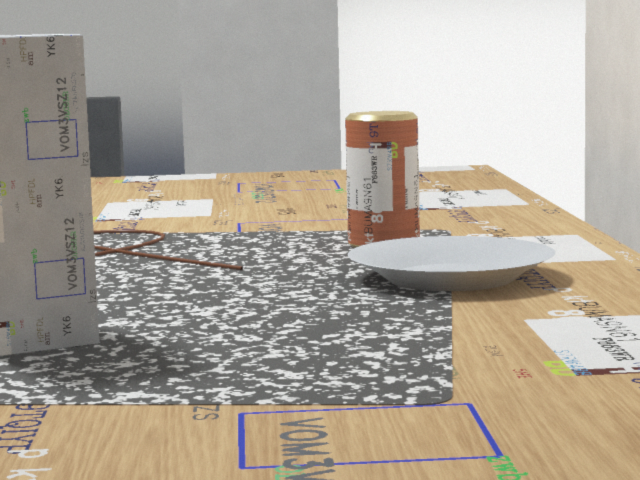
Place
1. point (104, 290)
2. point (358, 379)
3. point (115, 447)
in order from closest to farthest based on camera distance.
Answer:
point (115, 447)
point (358, 379)
point (104, 290)

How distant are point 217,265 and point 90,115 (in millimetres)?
3033

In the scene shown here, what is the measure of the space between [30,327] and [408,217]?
1.457 ft

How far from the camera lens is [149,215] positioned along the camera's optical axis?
150.9 centimetres

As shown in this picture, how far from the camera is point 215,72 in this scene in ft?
11.186

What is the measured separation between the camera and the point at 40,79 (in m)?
0.870

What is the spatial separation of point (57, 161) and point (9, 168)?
3.1 cm

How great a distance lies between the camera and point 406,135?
1.223 meters

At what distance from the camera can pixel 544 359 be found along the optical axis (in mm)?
843

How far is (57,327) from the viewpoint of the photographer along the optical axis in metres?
0.897

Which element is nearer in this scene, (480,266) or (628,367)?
(628,367)

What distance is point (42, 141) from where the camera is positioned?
34.49 inches

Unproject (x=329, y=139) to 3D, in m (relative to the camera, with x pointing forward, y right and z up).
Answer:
(3.453, 0.024, 0.252)

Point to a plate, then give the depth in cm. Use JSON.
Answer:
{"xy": [451, 259], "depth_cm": 115.0}

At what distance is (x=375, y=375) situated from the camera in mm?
813

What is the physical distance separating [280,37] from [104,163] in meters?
0.966

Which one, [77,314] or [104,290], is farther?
[104,290]

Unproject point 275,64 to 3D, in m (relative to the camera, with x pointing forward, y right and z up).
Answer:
(3.415, -0.110, 0.435)
